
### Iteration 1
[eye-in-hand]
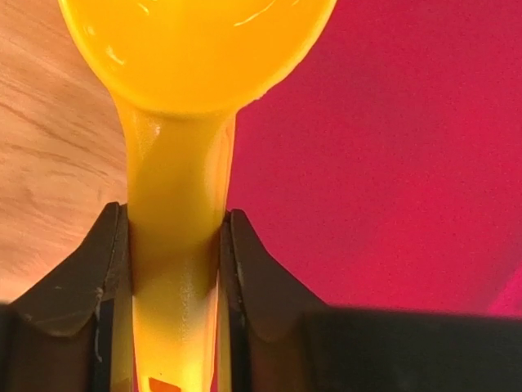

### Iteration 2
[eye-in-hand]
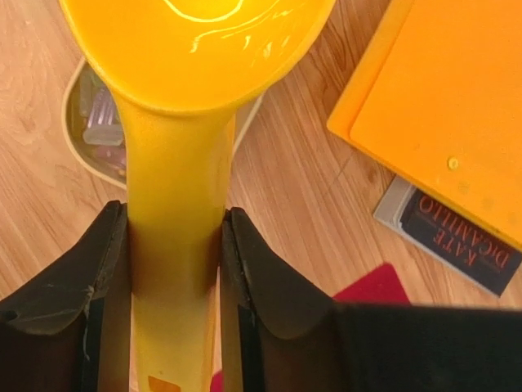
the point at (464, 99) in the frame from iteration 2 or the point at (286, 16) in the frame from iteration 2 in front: the point at (286, 16) in the frame from iteration 2
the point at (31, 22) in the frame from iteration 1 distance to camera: 13.2cm
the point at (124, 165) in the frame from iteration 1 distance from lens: 16.6cm
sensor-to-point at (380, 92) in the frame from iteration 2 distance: 33.6cm
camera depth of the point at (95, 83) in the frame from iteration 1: 14.9cm
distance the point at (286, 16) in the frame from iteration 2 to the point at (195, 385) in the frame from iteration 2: 10.5cm
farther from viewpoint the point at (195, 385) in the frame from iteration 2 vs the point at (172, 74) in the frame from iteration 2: the point at (195, 385) in the frame from iteration 2
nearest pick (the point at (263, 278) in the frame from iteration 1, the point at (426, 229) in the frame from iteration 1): the point at (263, 278) in the frame from iteration 1
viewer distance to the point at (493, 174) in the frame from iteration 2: 37.5cm
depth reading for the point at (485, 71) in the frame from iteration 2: 36.4cm
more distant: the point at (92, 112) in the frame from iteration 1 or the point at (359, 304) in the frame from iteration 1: the point at (359, 304) in the frame from iteration 1
